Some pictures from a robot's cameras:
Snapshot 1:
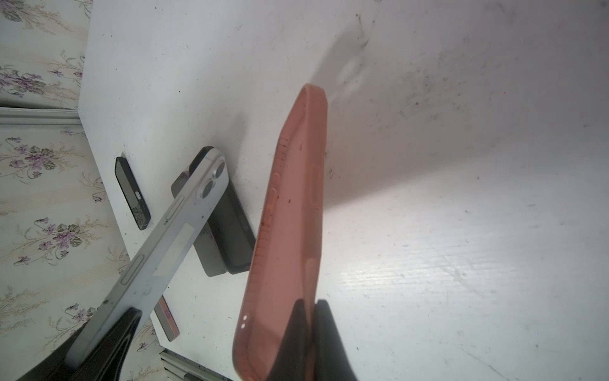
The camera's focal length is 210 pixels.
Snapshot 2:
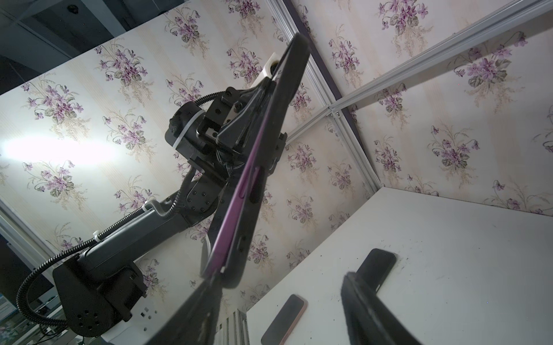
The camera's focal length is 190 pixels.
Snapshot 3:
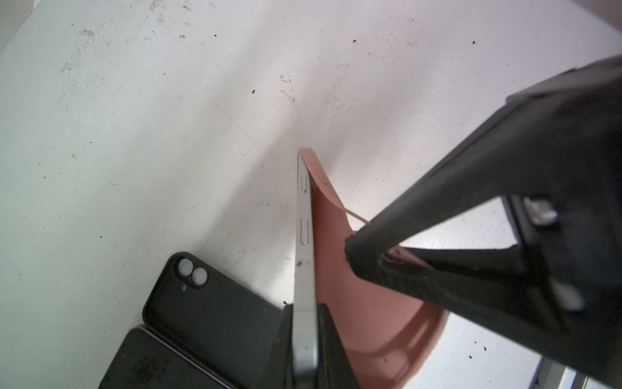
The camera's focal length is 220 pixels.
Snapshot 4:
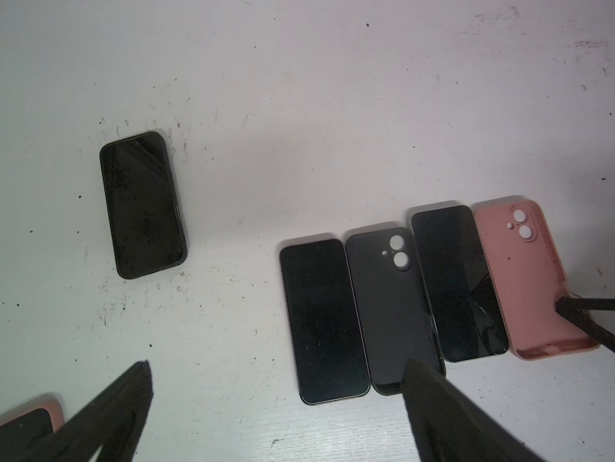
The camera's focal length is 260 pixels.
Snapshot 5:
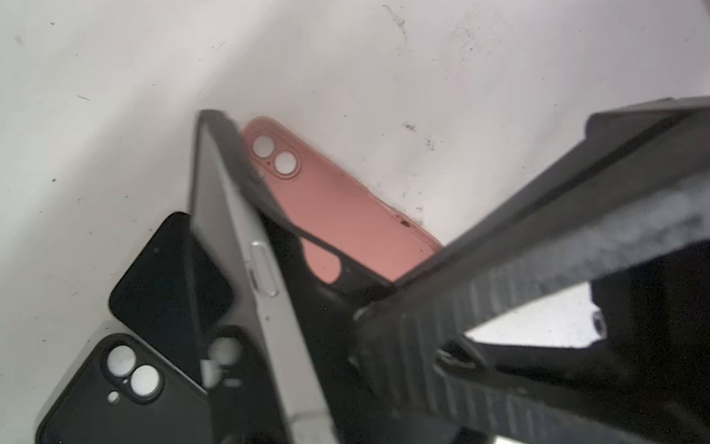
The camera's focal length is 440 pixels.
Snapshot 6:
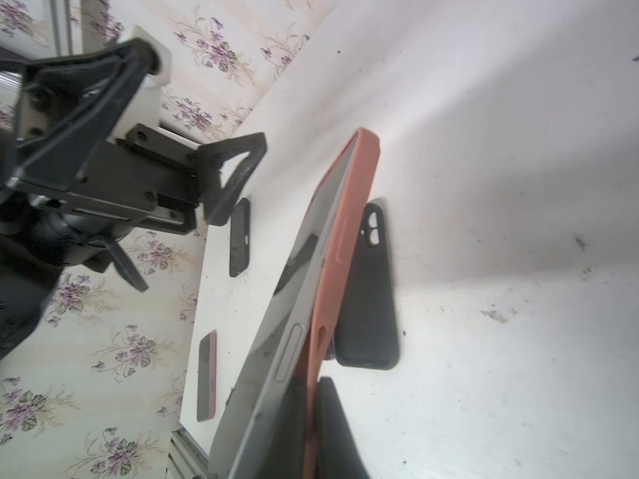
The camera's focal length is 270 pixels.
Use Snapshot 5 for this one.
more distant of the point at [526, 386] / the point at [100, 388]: point at [100, 388]
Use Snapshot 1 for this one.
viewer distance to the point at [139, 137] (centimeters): 40.3
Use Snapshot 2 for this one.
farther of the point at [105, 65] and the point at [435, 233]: point at [105, 65]
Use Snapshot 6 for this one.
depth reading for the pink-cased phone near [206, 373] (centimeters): 53.7
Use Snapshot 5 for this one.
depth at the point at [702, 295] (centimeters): 8.8
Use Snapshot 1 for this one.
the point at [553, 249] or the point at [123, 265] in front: point at [553, 249]
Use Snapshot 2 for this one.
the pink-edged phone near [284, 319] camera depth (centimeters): 55.2
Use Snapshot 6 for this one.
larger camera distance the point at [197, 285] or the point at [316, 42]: point at [197, 285]
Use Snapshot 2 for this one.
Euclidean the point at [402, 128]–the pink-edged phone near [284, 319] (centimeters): 66.5
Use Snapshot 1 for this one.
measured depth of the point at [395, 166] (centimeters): 14.6
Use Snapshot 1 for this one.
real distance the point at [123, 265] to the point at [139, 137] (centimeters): 48.6
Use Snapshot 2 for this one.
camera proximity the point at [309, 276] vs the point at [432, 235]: point at [432, 235]
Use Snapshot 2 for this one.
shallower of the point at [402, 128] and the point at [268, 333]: point at [268, 333]
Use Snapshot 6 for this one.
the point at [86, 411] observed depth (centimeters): 57.7
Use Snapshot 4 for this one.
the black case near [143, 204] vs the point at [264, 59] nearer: black case near [143, 204]
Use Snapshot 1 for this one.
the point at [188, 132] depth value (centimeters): 29.4
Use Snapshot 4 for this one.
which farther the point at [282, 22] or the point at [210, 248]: point at [282, 22]
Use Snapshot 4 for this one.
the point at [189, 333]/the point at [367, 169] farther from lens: point at [367, 169]
